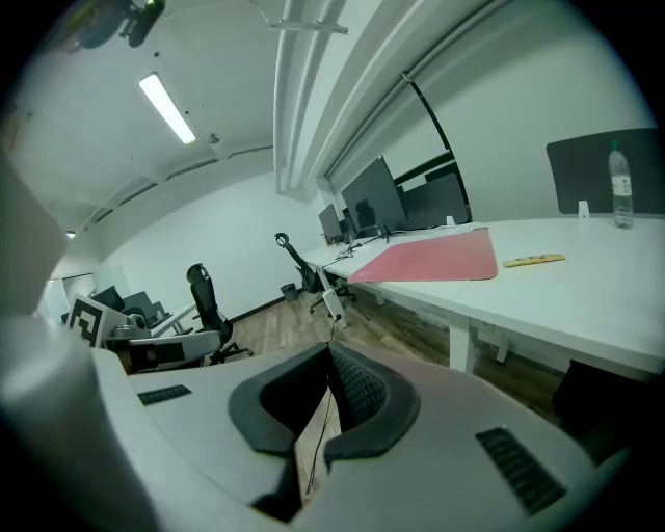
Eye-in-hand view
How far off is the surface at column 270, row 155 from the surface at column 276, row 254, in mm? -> Somewhere around 2088 millimeters.
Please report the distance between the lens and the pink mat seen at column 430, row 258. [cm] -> It's about 44.7 centimeters away.
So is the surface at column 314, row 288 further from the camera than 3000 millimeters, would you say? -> No.
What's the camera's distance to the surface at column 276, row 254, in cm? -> Estimated at 292.6 centimeters.
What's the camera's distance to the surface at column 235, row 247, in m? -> Looks like 2.696 meters.
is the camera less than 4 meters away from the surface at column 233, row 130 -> Yes.
